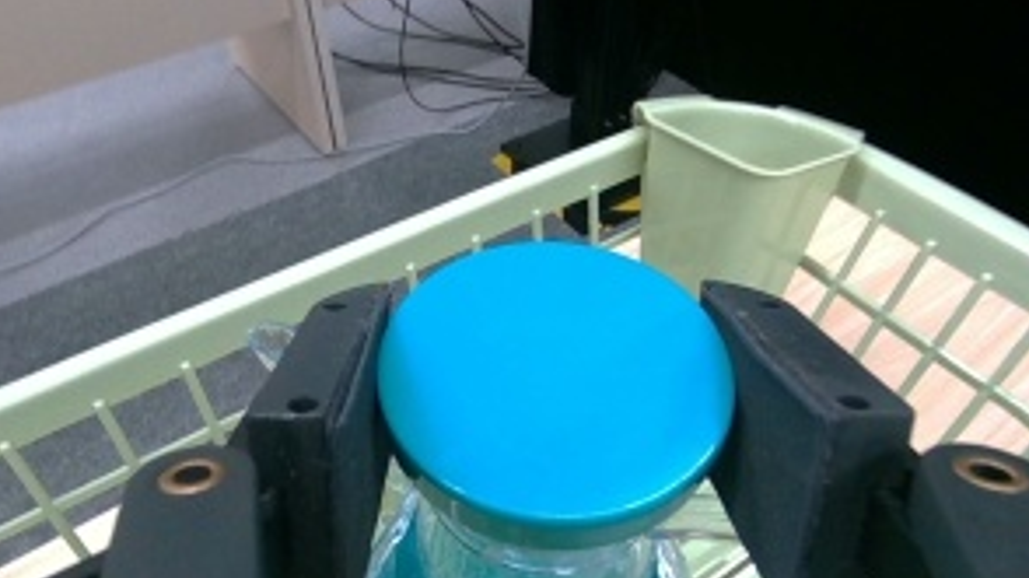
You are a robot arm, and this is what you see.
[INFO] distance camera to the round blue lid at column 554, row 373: 0.081 metres.
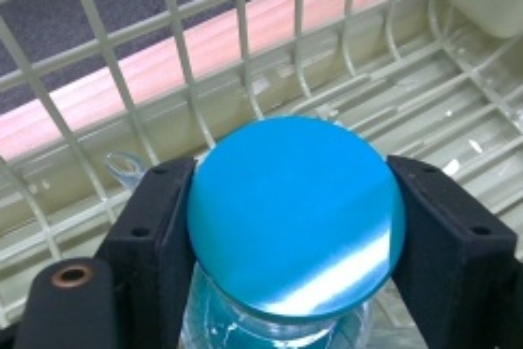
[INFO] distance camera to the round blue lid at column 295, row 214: 0.077 metres.
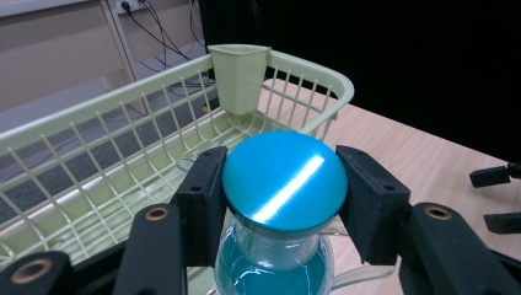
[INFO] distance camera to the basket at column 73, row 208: 0.333 metres.
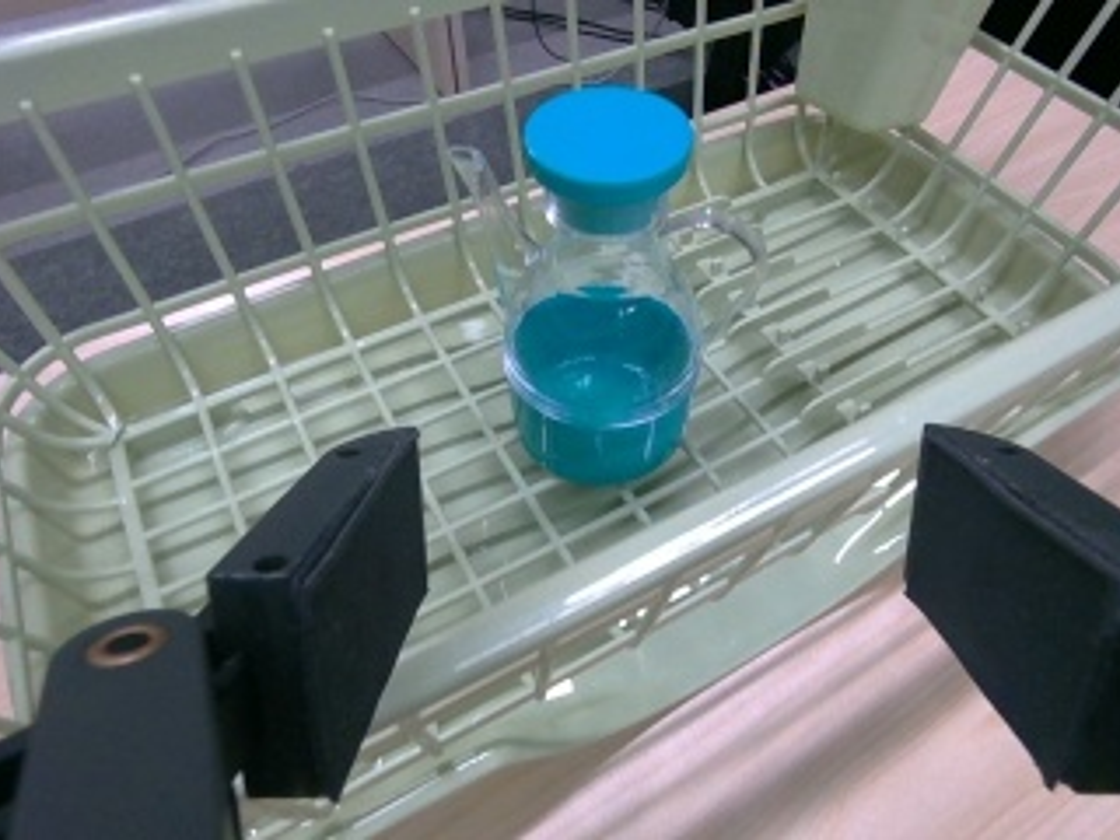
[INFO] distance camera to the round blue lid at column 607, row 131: 0.190 metres.
